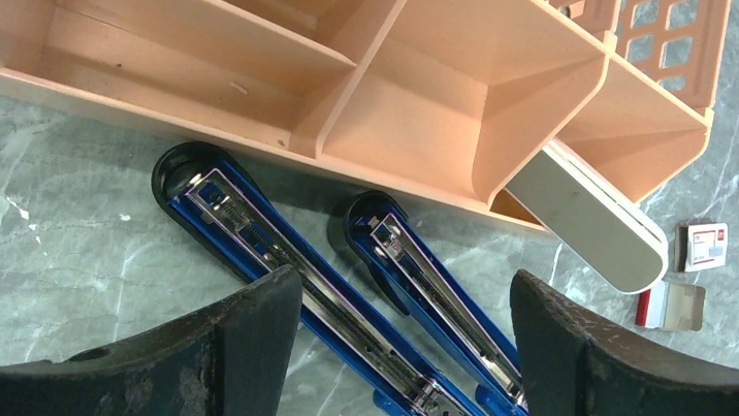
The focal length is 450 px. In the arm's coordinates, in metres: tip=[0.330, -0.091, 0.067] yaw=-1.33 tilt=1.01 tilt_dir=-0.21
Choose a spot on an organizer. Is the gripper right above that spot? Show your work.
Organizer: pixel (396, 82)
Going straight down, the gripper lands at: (331, 260)
Offset right in the image ≈ 0.015 m
Offset up in the image ≈ 0.075 m
Image right, in the arm's axes = (cos(yaw), sin(yaw)) = (cos(-1.33), sin(-1.33)) = (0.238, -0.971)
Image up, in the arm's axes = (-sin(yaw), cos(yaw)) = (0.971, 0.238)
Move = offset right × image right + offset up × image up = 0.015 × (0.238, -0.971) + 0.075 × (0.971, 0.238) = (0.076, 0.003) m
Target = tip + move = (0.330, -0.091) + (0.076, 0.003) = (0.406, -0.088) m
Length of the move = √(0.076² + 0.003²) = 0.076 m
Lined up (within 0.02 m)? 0.076 ≥ 0.02, so no
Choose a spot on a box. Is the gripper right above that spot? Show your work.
Box: pixel (670, 301)
Going straight down, the gripper lands at: (331, 260)
Offset right in the image ≈ 0.280 m
Offset up in the image ≈ -0.045 m
Image right, in the arm's axes = (cos(yaw), sin(yaw)) = (cos(-1.33), sin(-1.33)) = (0.238, -0.971)
Image up, in the arm's axes = (-sin(yaw), cos(yaw)) = (0.971, 0.238)
Move = offset right × image right + offset up × image up = 0.280 × (0.238, -0.971) + (-0.045) × (0.971, 0.238) = (0.023, -0.283) m
Target = tip + move = (0.330, -0.091) + (0.023, -0.283) = (0.353, -0.374) m
Length of the move = √(0.023² + (-0.283)²) = 0.284 m
Lined up (within 0.02 m)? 0.284 ≥ 0.02, so no
